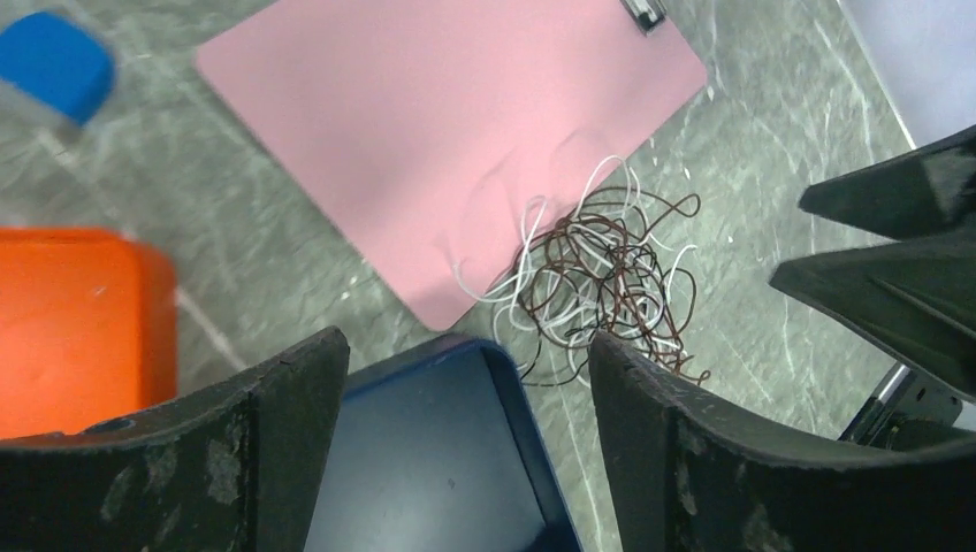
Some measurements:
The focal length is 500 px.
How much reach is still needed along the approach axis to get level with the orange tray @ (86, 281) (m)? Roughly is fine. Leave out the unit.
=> 0.08
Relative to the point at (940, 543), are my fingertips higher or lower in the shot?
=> higher
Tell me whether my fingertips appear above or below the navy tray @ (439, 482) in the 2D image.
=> above
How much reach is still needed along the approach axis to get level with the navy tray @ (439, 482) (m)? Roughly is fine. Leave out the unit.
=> 0.02
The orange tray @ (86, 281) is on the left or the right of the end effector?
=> left
